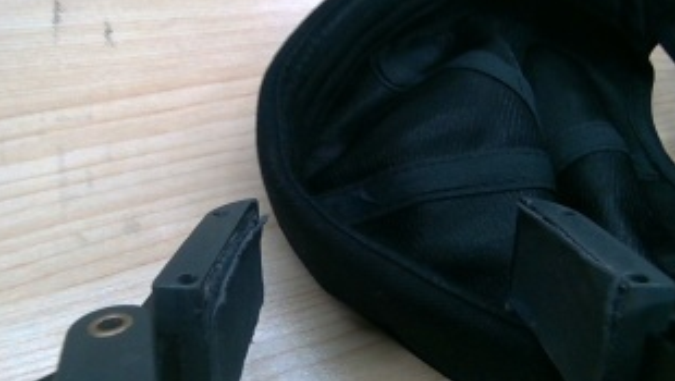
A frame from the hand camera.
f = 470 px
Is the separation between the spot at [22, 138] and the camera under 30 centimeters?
yes
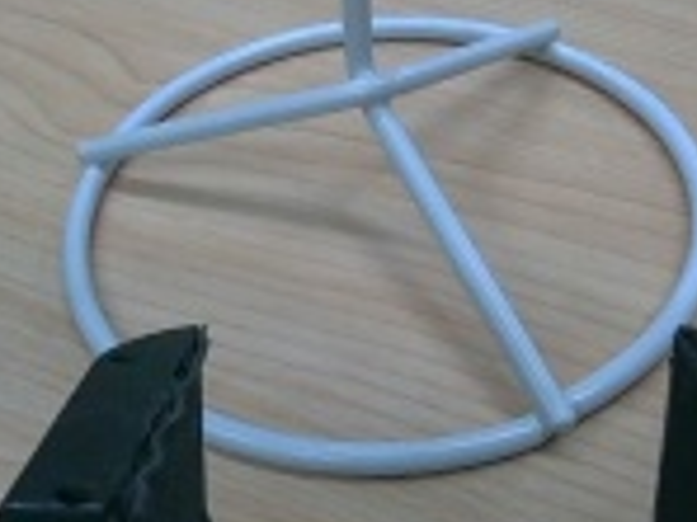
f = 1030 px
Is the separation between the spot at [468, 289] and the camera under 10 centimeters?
no
